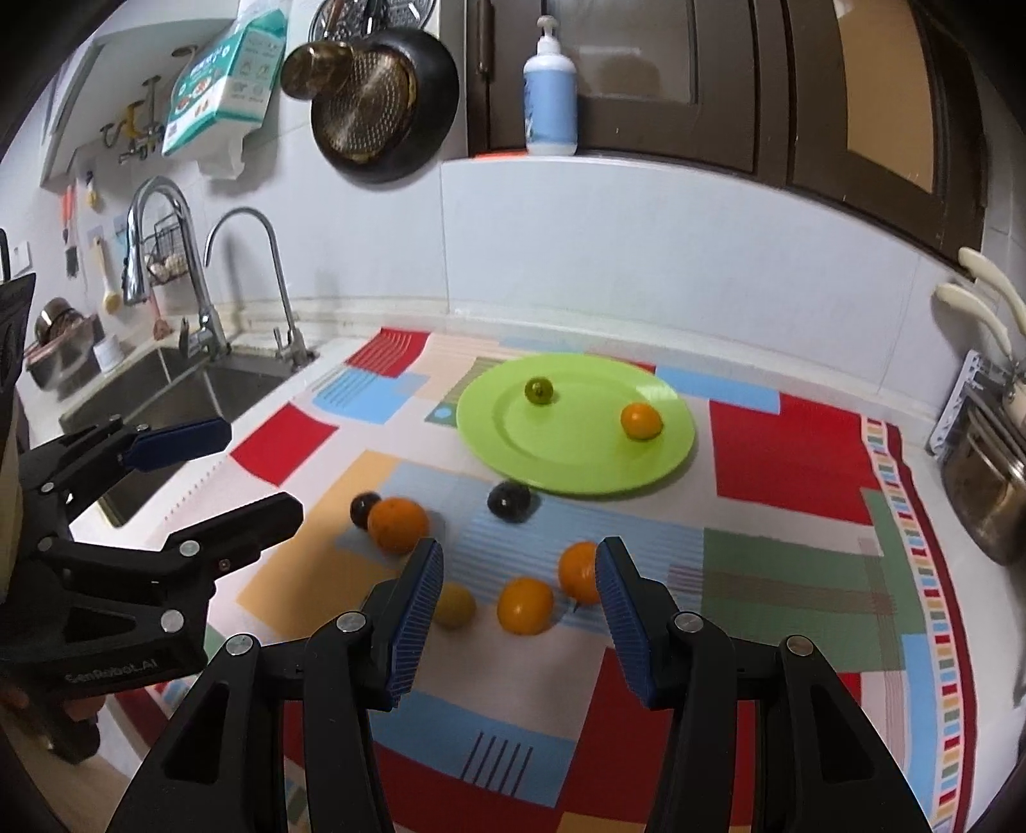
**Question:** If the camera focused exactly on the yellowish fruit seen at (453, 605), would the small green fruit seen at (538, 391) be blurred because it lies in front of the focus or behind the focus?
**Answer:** behind the focus

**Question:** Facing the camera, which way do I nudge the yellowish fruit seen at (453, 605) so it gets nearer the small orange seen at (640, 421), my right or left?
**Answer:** left

